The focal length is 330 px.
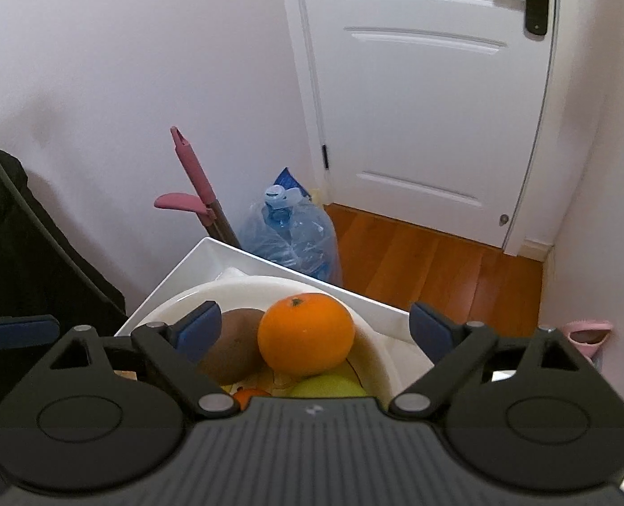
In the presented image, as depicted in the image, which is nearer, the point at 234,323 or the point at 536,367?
the point at 536,367

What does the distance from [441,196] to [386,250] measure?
29.5 cm

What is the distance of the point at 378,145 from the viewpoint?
1.131m

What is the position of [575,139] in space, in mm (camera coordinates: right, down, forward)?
(789, -319, 718)

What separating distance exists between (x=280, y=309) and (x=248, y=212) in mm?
927

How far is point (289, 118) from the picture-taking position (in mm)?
1110

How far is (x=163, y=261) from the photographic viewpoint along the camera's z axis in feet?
2.692

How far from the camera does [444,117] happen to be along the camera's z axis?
3.029 feet

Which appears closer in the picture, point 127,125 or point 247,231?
point 127,125

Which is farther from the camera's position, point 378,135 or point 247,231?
point 378,135

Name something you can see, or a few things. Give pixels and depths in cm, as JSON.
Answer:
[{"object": "orange", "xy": [306, 334], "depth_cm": 17.9}, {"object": "kiwi", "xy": [232, 347], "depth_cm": 20.2}]

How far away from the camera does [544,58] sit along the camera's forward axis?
614 millimetres

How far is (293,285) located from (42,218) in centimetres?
46.9

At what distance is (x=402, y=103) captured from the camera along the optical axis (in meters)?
0.963

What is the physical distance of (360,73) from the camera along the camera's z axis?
95.3 cm

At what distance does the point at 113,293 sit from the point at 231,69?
65.0cm

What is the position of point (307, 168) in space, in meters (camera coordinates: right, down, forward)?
(-0.019, -0.341, 1.323)

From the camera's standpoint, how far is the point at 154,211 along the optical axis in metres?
0.744
